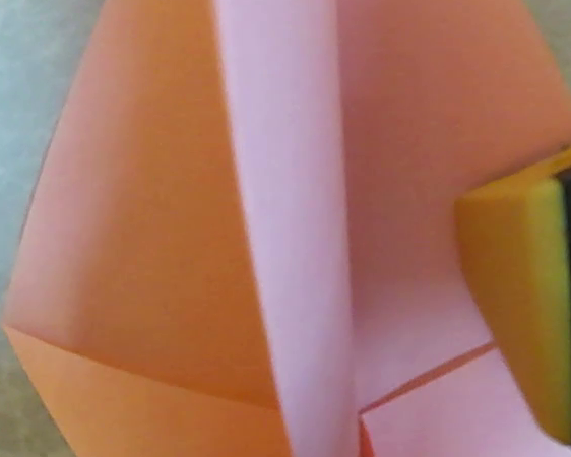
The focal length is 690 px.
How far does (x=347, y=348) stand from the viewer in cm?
11.3

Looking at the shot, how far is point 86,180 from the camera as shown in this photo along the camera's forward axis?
0.104 metres

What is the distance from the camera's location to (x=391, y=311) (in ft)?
0.384

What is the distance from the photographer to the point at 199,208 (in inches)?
4.22

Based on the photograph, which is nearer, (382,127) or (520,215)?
(520,215)

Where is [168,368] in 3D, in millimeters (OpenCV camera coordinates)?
(-19, 22, 105)

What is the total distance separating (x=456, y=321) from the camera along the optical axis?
11.9 centimetres

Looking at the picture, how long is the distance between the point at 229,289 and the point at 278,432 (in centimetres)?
2.4

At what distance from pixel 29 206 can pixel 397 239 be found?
6.2 cm

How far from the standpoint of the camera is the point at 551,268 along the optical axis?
74 mm

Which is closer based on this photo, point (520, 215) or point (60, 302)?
point (520, 215)

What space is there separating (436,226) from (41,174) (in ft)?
0.222

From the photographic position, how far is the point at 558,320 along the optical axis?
0.075 meters

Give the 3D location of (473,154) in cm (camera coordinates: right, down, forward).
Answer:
(3.4, -1.3, 11.9)

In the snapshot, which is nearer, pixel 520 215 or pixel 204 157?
pixel 520 215

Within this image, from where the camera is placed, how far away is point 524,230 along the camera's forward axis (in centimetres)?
7.6

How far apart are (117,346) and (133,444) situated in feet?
0.052

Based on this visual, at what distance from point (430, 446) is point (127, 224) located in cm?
6.6

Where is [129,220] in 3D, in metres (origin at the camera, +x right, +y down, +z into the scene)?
(-0.024, -0.001, 0.105)

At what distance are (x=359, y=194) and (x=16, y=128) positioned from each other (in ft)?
0.193

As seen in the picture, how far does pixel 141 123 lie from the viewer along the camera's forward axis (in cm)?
10.6
